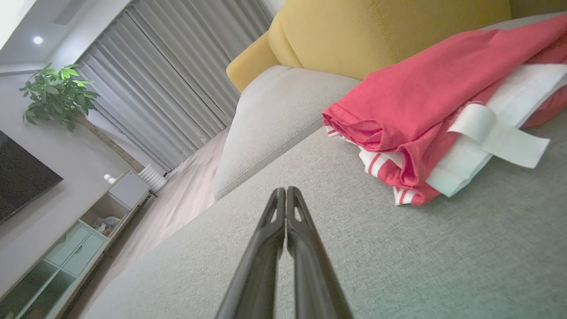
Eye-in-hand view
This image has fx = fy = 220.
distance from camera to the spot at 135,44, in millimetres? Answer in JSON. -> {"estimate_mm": 2935}
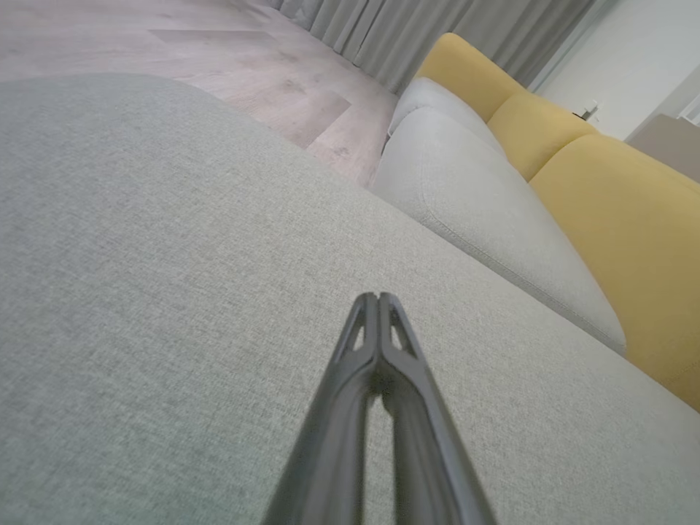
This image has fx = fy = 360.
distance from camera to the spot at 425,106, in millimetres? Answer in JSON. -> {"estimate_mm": 1575}
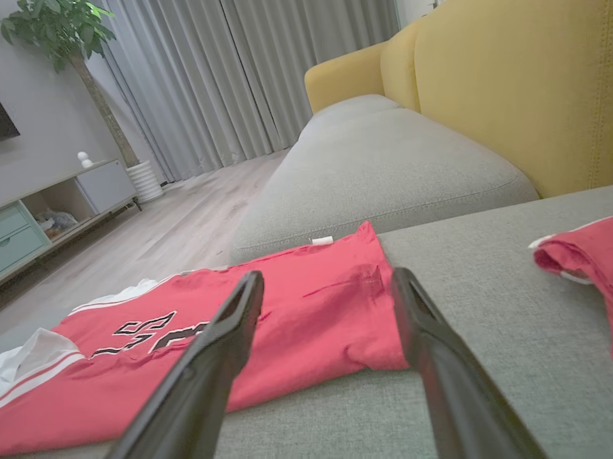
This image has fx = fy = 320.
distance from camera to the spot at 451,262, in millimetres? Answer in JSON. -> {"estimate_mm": 260}
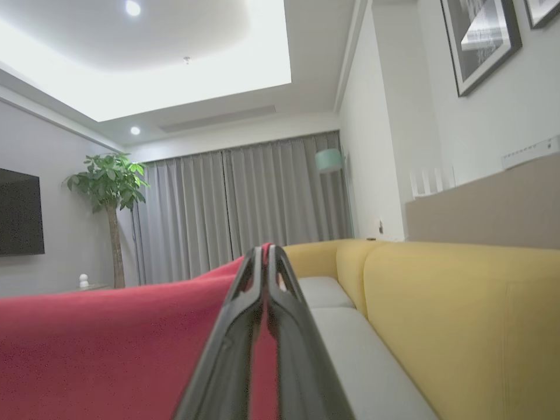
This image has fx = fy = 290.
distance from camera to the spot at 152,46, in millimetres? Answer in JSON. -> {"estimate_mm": 2497}
